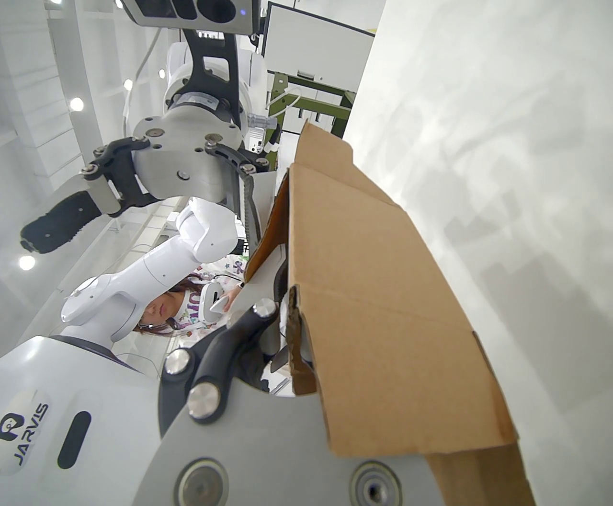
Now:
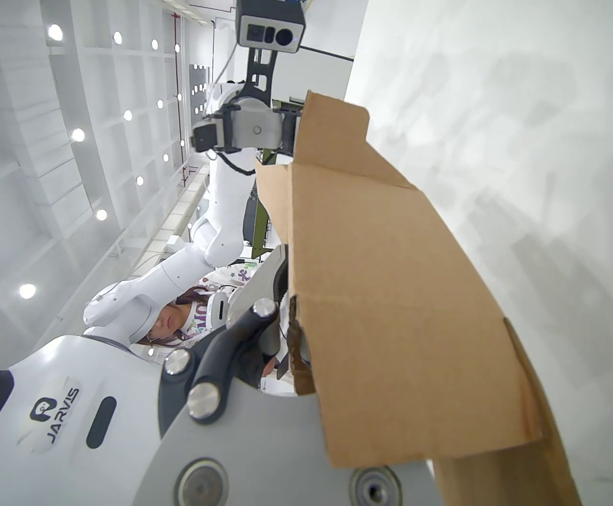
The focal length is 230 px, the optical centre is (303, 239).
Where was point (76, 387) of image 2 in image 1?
[45, 403]
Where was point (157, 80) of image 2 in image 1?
[160, 48]
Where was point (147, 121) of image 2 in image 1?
[148, 92]
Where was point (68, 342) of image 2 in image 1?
[41, 346]
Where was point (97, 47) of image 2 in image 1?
[97, 11]
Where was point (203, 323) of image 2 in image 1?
[195, 313]
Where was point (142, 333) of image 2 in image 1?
[127, 330]
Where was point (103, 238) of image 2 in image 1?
hidden
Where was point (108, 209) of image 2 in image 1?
hidden
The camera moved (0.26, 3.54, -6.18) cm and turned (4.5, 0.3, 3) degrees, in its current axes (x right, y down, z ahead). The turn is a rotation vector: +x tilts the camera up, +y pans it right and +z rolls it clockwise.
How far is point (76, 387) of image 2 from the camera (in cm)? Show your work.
Same point in image 1: (45, 403)
Lens distortion: too large to triangulate
Estimated depth ~ 29.6 cm
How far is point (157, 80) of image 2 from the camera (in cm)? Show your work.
Same point in image 1: (160, 48)
Lens distortion: too large to triangulate
Estimated depth ~ 507.7 cm
